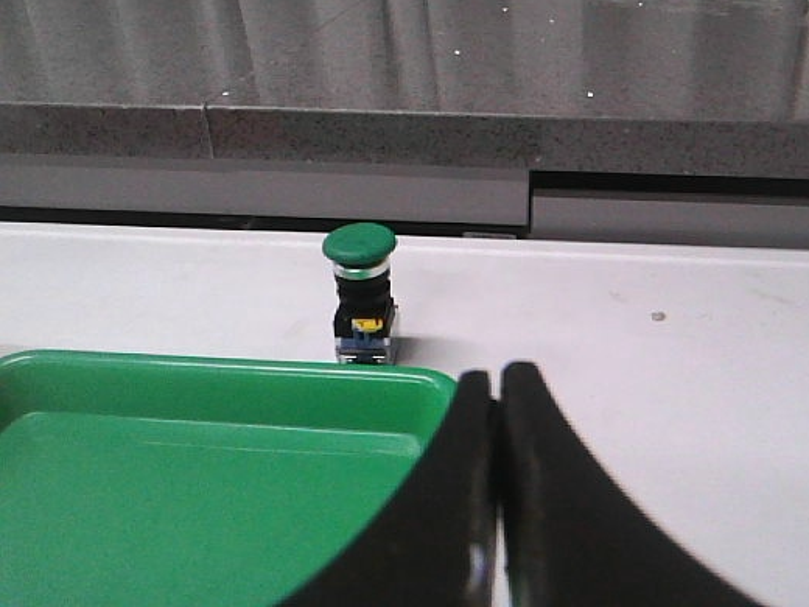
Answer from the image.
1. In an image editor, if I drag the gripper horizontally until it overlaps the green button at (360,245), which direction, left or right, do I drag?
left
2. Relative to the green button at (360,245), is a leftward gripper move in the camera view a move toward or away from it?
toward
